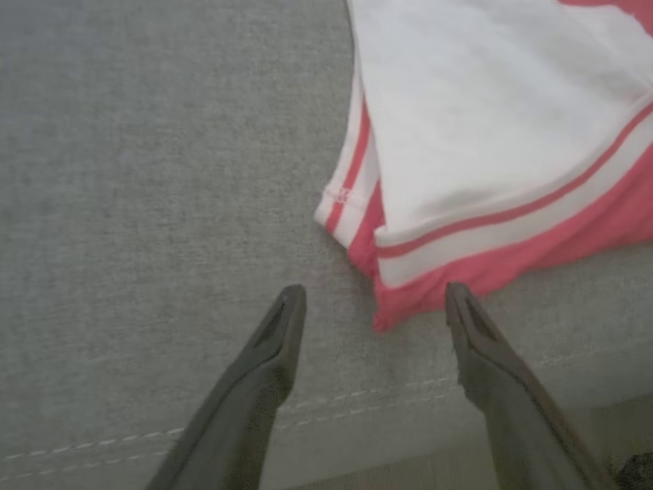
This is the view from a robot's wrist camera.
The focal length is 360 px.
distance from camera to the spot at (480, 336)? roughly 7.9 cm
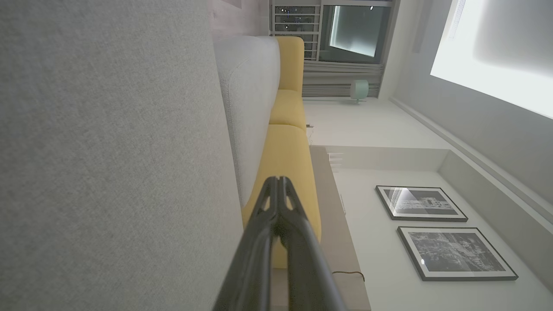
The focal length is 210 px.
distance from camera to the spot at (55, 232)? roughly 11.4 cm
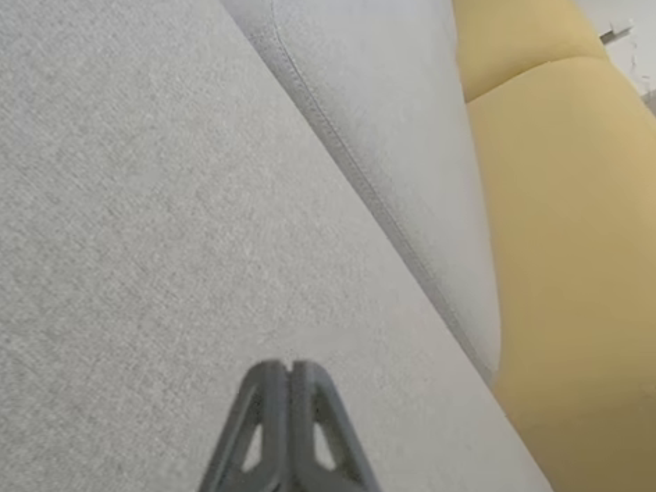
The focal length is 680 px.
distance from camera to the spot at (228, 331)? roughly 25.8 cm
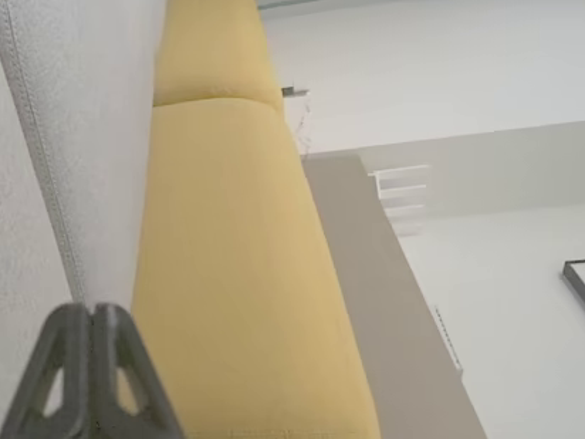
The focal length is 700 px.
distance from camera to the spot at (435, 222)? roughly 233.8 cm
